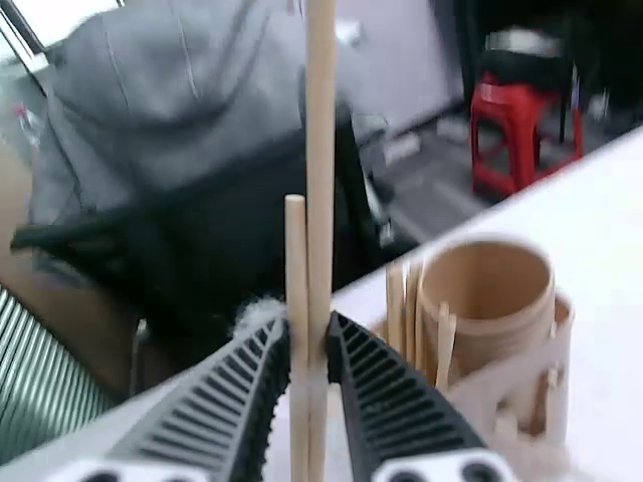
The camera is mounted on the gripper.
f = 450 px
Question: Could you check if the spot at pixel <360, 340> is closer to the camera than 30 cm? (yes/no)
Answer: yes

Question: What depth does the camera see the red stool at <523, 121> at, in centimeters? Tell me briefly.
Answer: The range from the camera to the red stool at <523, 121> is 165.1 cm.

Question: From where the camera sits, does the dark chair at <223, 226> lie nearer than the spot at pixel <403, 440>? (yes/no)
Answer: no

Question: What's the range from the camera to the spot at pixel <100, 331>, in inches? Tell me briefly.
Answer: The camera is separated from the spot at pixel <100, 331> by 46.4 in.

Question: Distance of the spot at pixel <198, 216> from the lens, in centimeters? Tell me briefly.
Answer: The distance between the lens and the spot at pixel <198, 216> is 67.2 cm.

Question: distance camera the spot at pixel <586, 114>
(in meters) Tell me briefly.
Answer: The depth of the spot at pixel <586, 114> is 2.272 m.

